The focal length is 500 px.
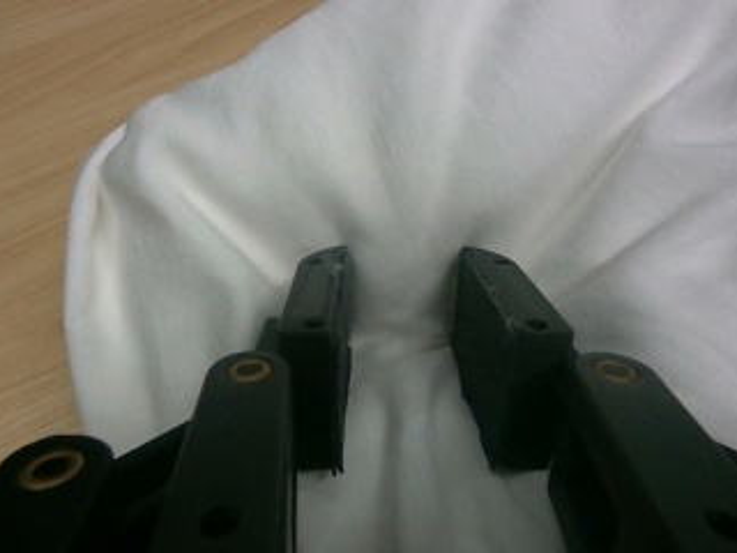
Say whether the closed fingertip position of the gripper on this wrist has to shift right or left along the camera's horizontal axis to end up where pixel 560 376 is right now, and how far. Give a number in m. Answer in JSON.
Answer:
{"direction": "right", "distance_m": 0.022}

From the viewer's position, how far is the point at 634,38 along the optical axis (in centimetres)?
11.6

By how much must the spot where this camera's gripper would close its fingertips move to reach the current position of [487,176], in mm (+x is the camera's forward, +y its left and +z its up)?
(0, -20, 30)

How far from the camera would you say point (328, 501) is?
0.095 m

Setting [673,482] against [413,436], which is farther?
[413,436]

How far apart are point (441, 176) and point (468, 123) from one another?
0.044 feet

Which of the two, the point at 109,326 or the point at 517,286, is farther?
the point at 109,326

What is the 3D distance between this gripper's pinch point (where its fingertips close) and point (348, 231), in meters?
0.021

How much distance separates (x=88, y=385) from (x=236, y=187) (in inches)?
2.30

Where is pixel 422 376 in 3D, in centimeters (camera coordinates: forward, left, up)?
(11.8, -1.3, -2.4)

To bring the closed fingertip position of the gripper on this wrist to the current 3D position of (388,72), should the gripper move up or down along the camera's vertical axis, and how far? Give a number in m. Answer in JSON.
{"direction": "up", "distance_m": 0.053}

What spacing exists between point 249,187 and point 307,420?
0.183 ft

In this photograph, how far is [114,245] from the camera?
0.407 ft

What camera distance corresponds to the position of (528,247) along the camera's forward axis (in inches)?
4.87

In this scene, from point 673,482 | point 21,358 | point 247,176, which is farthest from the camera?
point 21,358

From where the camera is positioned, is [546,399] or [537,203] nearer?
[546,399]

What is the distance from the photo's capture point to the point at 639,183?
0.119 metres

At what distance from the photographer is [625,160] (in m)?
0.121

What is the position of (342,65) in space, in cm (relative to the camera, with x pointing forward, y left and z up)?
(11.4, 0.6, 4.8)

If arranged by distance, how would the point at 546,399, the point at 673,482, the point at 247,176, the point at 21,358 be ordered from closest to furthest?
the point at 673,482, the point at 546,399, the point at 247,176, the point at 21,358

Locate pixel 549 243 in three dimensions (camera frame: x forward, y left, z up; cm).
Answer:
(12.3, -4.4, 0.8)

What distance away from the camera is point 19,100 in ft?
0.695

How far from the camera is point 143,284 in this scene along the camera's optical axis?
0.119 m

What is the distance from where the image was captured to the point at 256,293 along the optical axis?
0.115 m

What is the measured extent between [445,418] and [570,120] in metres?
0.073

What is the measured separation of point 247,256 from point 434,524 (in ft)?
0.224
